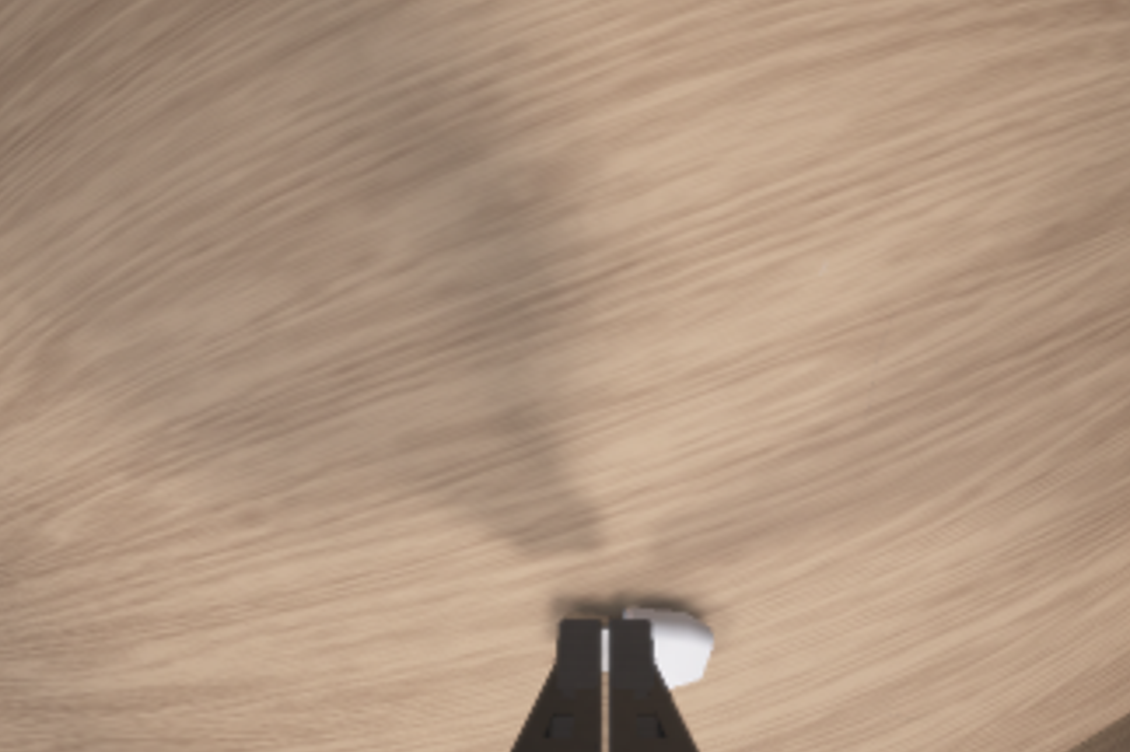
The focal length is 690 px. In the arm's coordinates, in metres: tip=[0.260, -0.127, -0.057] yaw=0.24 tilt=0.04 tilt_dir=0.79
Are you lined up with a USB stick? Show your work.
USB stick: pixel (673, 641)
Where the gripper would land: (601, 570)
Offset right in the picture ~ 0.013 m
Offset up in the picture ~ -0.013 m
Picture right, in the arm's axes = (cos(yaw), sin(yaw)) = (cos(0.24), sin(0.24)) = (0.971, 0.238)
Picture up, in the arm's axes = (-sin(yaw), cos(yaw)) = (-0.238, 0.971)
Move = offset right * picture right + offset up * picture up = 0.013 * (0.971, 0.238) + (-0.013) * (-0.238, 0.971) = (0.016, -0.010) m
Target = tip + move = (0.260, -0.127) + (0.016, -0.010) = (0.276, -0.137) m
Distance to move = sqrt(0.016**2 + (-0.010)**2) = 0.019 m
Lined up (within 0.02 m)? 0.019 < 0.02, so yes
